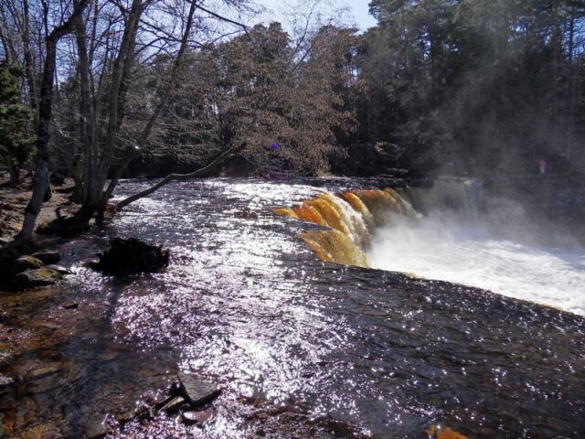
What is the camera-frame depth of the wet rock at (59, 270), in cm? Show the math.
Opposite edges: (47, 264), (70, 273)
True span across the view ≈ 33.7 cm
Apparent span = √((70 − 47)² + (273 − 264)²) = 25 px
Focal length ≈ 390 px
Depth = focal length × true span ÷ apparent span = 390 × 33.7 ÷ 25 = 525.7 cm
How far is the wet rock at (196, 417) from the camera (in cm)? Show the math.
Opposite edges: (180, 417), (211, 416)
True span across the view ≈ 19.5 cm
Apparent span = √((211 − 180)² + (417 − 416)²) = 31 px
Depth = focal length × true span ÷ apparent span = 390 × 19.5 ÷ 31 = 245.3 cm
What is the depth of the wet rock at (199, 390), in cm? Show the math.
Opposite edges: (181, 389), (220, 389)
True span across the view ≈ 27.9 cm
Apparent span = 220 − 181 = 39 px
Depth = focal length × true span ÷ apparent span = 390 × 27.9 ÷ 39 = 279.0 cm
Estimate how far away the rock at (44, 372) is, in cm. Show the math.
Opposite edges: (27, 376), (60, 367)
True span across the view ≈ 26.1 cm
Apparent span = √((60 − 27)² + (376 − 367)²) = 34 px
Depth = focal length × true span ÷ apparent span = 390 × 26.1 ÷ 34 = 299.4 cm
